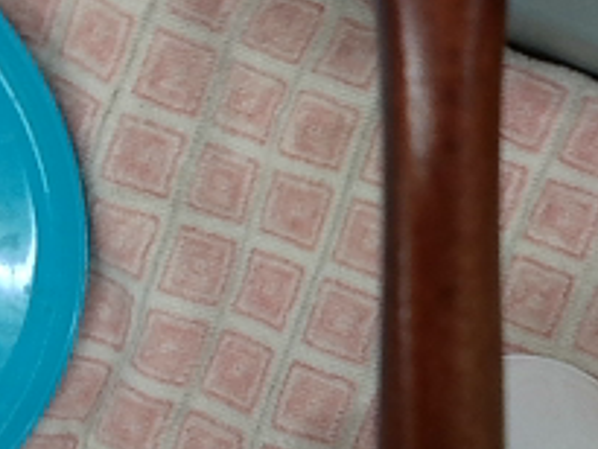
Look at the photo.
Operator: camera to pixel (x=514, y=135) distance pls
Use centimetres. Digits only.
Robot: 22.0
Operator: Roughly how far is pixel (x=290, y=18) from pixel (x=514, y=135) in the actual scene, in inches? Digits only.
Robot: 2.5
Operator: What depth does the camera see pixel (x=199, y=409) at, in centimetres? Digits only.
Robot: 23.8
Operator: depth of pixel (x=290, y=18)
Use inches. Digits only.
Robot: 8.9
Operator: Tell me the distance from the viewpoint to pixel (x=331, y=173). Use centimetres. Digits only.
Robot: 22.9
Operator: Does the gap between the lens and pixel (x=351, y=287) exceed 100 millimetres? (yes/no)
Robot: Yes.
